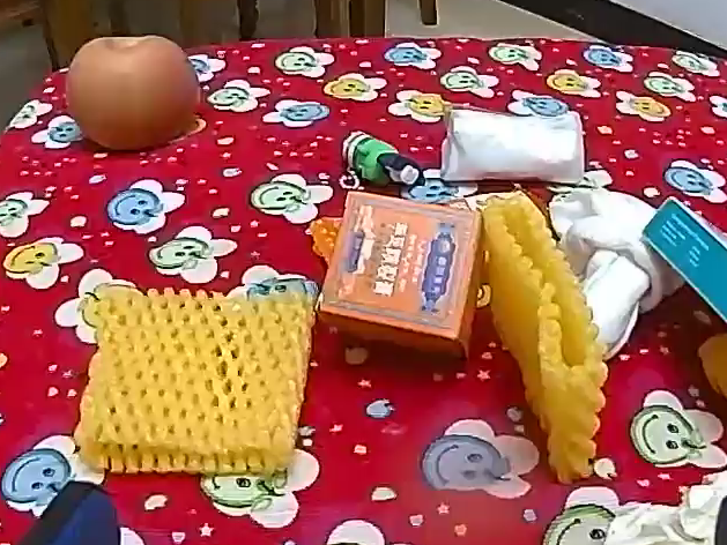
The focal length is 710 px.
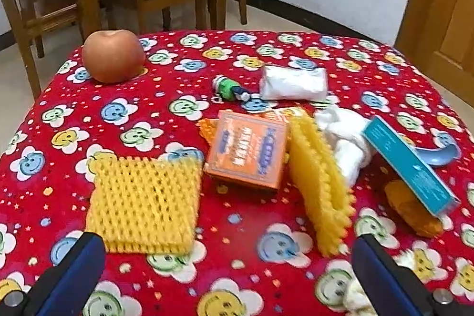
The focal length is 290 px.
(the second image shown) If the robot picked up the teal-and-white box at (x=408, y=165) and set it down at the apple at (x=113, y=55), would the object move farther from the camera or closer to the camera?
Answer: farther
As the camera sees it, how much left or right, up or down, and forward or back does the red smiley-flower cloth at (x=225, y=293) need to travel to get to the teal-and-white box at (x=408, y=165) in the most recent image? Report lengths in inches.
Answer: 4.9 right, 3.0 up, 0.5 forward
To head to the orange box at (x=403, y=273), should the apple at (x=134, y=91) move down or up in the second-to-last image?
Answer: down
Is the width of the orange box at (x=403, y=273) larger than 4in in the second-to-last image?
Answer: no
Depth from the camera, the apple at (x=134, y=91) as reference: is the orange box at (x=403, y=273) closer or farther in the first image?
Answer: closer
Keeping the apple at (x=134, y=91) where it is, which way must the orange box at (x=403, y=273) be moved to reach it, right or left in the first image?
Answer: left
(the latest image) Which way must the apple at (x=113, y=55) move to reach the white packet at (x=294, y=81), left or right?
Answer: right
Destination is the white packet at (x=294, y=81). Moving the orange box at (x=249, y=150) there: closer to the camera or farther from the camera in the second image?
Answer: farther
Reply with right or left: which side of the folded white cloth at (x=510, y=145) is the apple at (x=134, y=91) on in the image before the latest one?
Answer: left
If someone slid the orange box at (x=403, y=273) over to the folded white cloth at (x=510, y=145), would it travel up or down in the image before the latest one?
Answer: up
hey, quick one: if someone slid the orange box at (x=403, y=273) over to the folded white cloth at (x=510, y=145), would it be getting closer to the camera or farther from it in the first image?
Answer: farther
